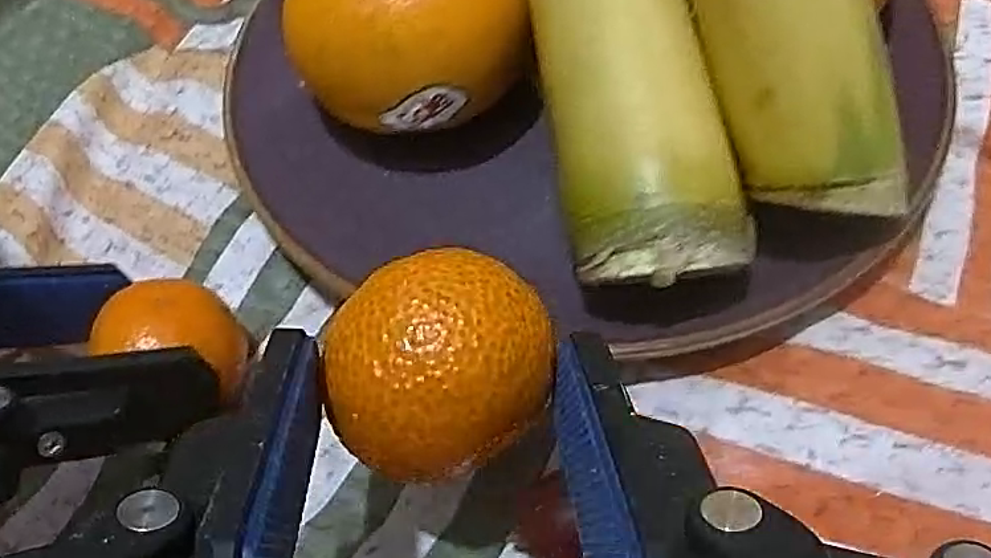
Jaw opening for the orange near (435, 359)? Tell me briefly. About 3.5 cm.
